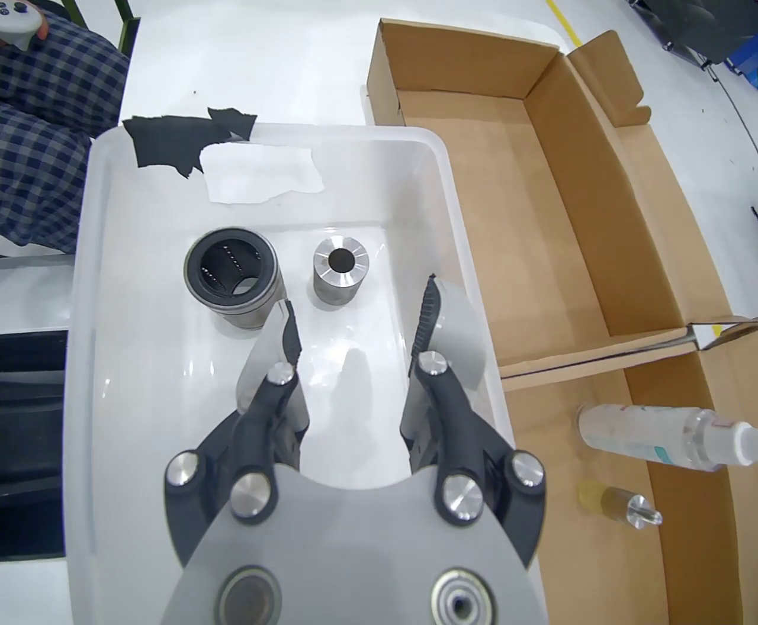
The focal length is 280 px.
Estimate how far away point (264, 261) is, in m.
0.167
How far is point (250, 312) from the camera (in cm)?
17.1
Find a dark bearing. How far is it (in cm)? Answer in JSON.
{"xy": [232, 275], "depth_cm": 20.9}
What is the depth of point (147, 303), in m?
0.198
